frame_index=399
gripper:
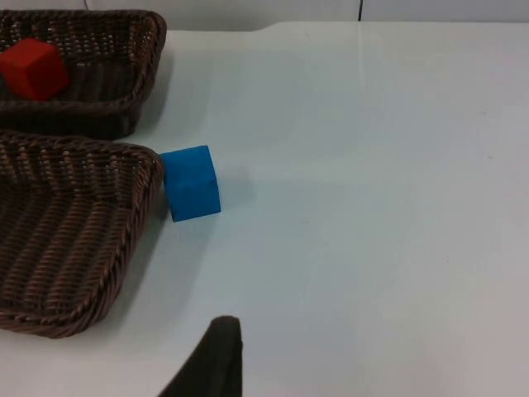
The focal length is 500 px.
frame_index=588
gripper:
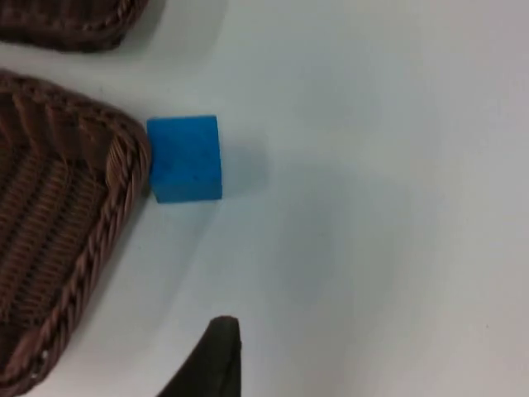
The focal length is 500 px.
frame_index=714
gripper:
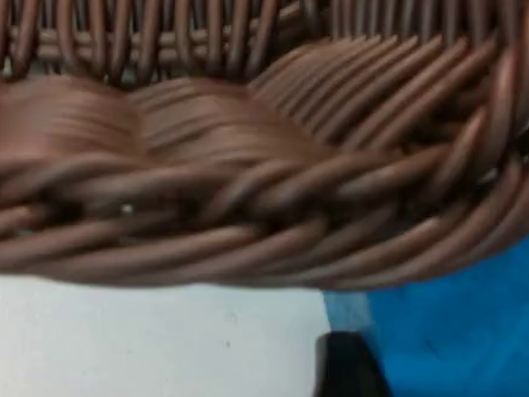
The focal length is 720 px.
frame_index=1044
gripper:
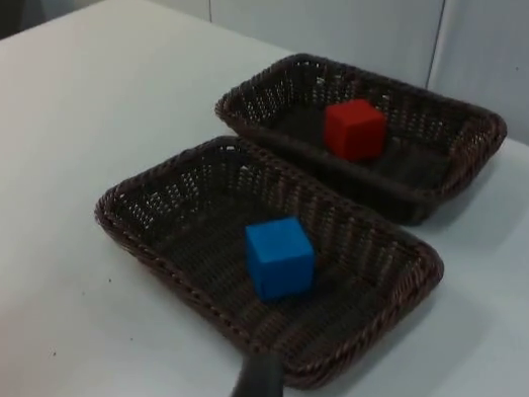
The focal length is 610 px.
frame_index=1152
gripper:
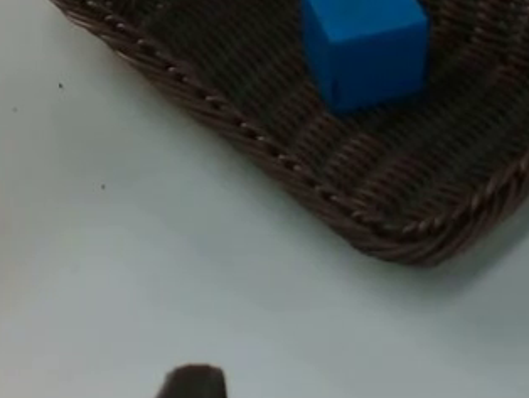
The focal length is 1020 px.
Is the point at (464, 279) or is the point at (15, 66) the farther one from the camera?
The point at (15, 66)
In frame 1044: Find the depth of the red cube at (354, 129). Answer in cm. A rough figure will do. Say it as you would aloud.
Sixty-nine centimetres
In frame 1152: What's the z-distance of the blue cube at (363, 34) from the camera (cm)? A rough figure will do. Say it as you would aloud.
Forty-seven centimetres
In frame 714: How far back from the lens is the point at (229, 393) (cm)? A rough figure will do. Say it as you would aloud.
Fifteen centimetres
